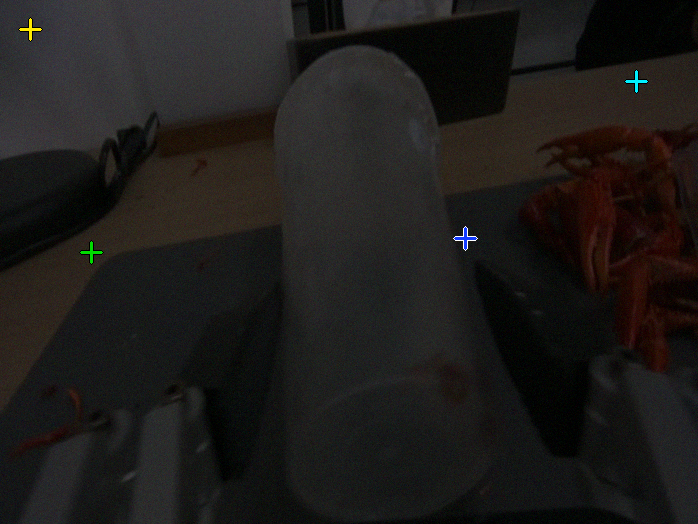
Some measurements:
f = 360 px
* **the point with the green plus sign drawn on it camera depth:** 10.2 inches
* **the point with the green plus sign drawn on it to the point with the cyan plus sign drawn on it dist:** 23.5 inches
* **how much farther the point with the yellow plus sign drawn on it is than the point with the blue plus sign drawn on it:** 5.2 inches
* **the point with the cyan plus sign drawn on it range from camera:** 17.0 inches
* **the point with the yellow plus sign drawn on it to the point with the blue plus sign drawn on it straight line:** 17.8 inches
